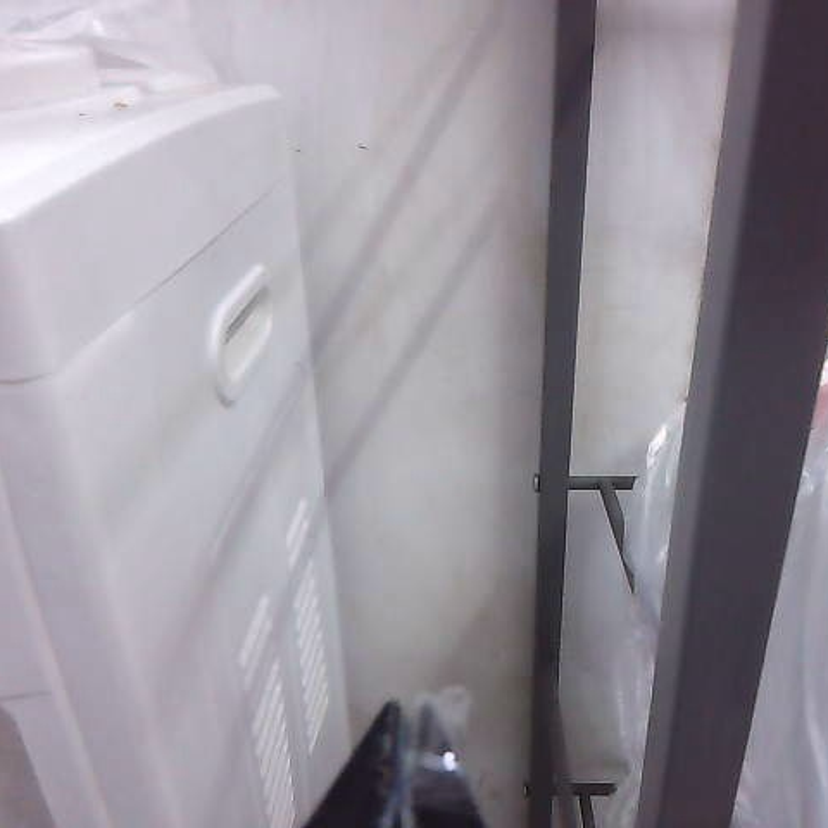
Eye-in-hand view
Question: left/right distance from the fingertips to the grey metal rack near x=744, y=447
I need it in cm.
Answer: Right: 5.9 cm

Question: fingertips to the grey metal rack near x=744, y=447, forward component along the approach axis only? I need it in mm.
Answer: About 64 mm

